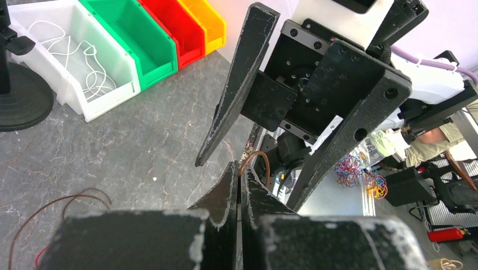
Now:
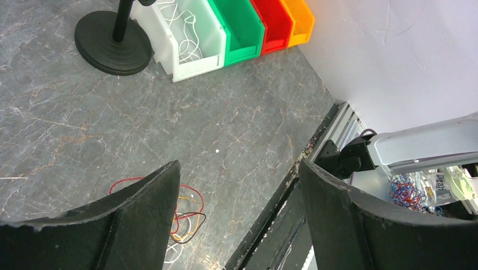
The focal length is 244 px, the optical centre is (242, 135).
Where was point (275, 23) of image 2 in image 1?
[186, 35]
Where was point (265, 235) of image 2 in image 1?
hidden
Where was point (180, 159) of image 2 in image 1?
[115, 200]
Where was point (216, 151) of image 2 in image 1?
[154, 179]
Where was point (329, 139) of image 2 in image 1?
[266, 133]
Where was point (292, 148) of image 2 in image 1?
[232, 153]
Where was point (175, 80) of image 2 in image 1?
[88, 119]
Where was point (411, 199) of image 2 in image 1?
[350, 167]
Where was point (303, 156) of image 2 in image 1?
[245, 156]
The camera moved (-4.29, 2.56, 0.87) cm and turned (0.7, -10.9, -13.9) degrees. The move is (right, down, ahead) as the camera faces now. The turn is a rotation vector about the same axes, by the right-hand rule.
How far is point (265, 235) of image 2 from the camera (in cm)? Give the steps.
In image 1: hidden, so can't triangulate
Estimated depth ~ 47.0 cm
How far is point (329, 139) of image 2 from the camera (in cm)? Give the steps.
In image 1: (266, 133)
Lens distortion: small
Corrected for the turn = (266, 133) rotated by (-0.7, 10.9, 13.9) degrees = (313, 148)
Parallax in x = 313 - 329 = -16 px
Pixels from centre = 313 - 242 = 71 px
Depth = (focal length * move right - pixels from centre * move ahead) / parallax = (244 * (-4.29) - 71 * 0.87) / (-16) = (-1046.76 - 61.77) / (-16) = -1108.53 / (-16) = 69.3 cm
